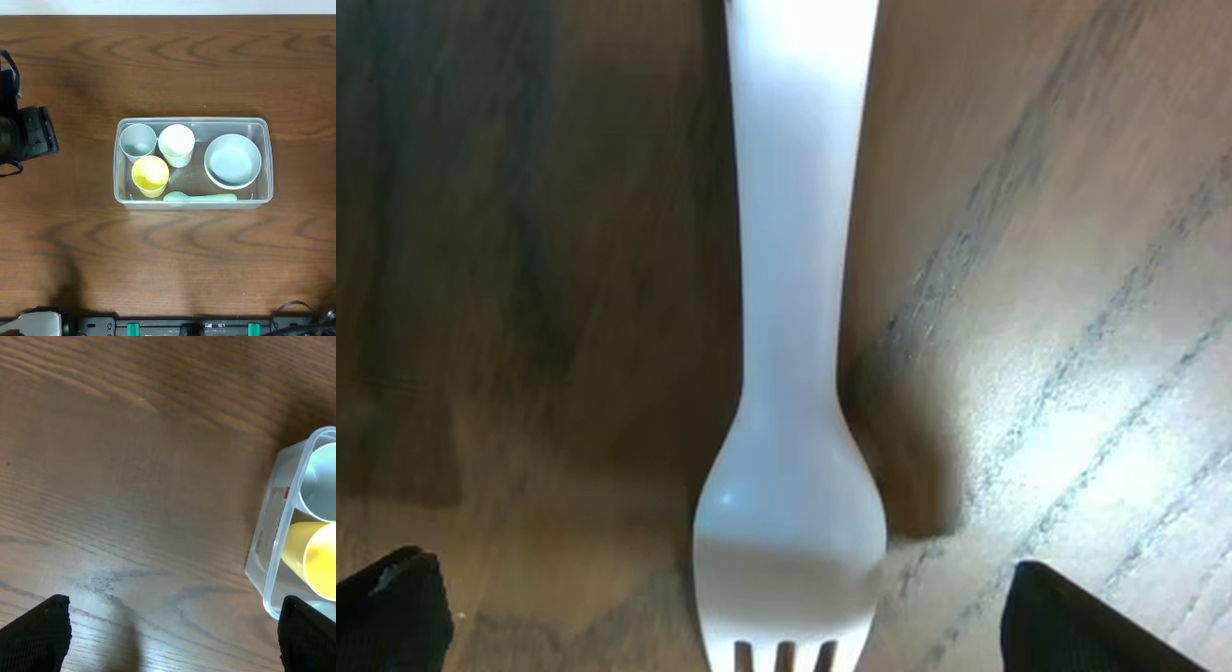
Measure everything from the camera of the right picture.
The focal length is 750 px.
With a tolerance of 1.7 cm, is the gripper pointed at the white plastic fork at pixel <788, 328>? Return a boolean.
False

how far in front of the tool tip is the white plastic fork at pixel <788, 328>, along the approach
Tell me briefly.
Something like 1.5 cm.

